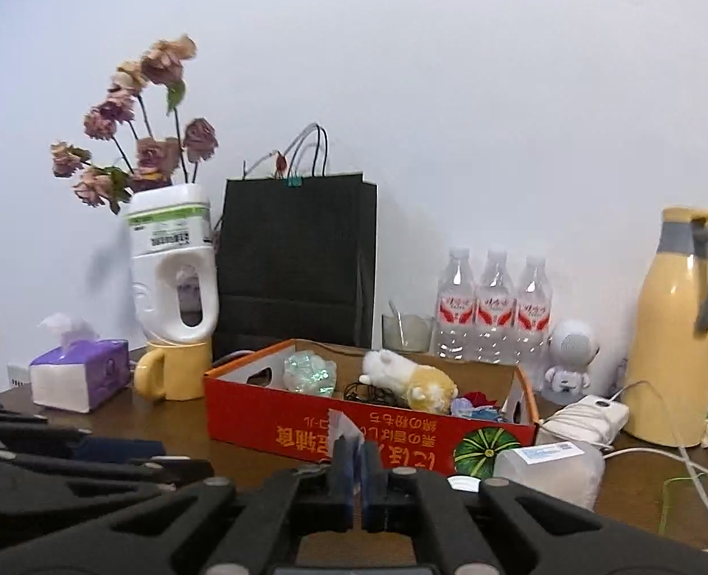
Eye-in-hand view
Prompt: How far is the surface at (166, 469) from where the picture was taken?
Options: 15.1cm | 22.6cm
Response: 15.1cm

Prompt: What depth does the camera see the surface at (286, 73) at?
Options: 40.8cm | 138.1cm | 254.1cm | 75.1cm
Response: 75.1cm

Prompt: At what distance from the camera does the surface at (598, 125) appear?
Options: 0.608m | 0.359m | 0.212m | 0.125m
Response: 0.608m

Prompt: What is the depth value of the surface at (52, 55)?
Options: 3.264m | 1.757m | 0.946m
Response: 0.946m

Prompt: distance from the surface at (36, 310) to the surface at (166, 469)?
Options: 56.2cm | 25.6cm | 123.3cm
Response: 123.3cm

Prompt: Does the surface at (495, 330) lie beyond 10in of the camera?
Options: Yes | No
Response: Yes

